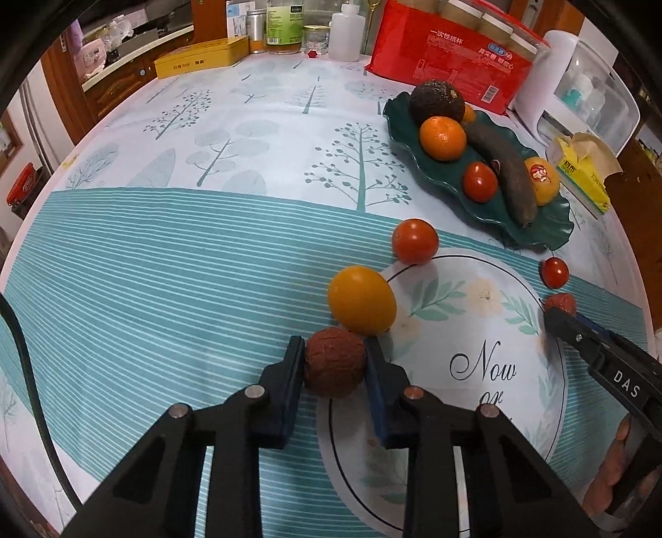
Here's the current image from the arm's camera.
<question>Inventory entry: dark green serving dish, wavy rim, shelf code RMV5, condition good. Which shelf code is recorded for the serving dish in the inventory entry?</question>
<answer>The recorded shelf code is RMV5.</answer>
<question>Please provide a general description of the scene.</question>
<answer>A table covered with a pale, tree-patterned cloth and a teal striped section holds a white plate with a leaf design and a dark green dish of produce. Black gripper jaws hold a rough, reddish-brown round item near a yellow fruit and a tomato, while a second gripper labelled "DAS" is visible on the right. Bottles, a red package and other household items stand toward the back of the table.</answer>
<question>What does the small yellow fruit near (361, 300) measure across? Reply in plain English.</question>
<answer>0.037 m, roughly.</answer>
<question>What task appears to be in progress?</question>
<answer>Grippers appear to be picking up and moving small round food items at the table.</answer>
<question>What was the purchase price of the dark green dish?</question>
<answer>The photo cannot show that.</answer>
